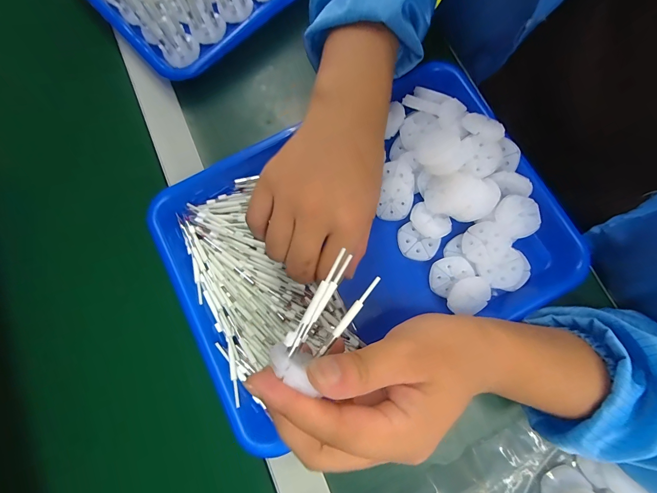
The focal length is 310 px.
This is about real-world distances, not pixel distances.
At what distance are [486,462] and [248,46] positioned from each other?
476 mm

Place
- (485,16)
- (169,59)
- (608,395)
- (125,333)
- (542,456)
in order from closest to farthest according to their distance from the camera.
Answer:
(608,395)
(542,456)
(485,16)
(169,59)
(125,333)

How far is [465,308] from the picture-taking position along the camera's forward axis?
0.267m

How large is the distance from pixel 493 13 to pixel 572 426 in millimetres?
342

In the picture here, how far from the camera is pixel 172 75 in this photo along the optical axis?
325 mm

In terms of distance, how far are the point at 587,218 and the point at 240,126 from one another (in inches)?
14.14

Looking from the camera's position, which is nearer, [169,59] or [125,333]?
[169,59]

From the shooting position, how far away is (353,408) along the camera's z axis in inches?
6.08

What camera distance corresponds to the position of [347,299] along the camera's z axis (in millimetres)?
286

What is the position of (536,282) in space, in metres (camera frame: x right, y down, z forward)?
(0.183, 0.032, 0.269)

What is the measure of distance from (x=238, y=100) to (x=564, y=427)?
15.93 inches

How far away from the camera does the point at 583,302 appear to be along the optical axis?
286 mm

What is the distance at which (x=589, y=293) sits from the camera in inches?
11.21

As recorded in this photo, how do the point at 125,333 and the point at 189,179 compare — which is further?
the point at 125,333

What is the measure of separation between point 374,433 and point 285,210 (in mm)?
146

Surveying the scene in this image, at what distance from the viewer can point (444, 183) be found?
0.265m

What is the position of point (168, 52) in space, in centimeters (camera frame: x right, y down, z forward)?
(-17.0, -20.5, 33.9)

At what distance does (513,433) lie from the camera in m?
0.256

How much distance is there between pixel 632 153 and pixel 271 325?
344 mm

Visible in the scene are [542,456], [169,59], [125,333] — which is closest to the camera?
[542,456]

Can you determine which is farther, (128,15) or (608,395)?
(128,15)

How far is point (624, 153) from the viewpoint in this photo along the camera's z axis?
0.268 metres

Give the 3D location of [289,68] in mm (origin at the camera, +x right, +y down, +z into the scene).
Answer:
(-44, -198, 353)
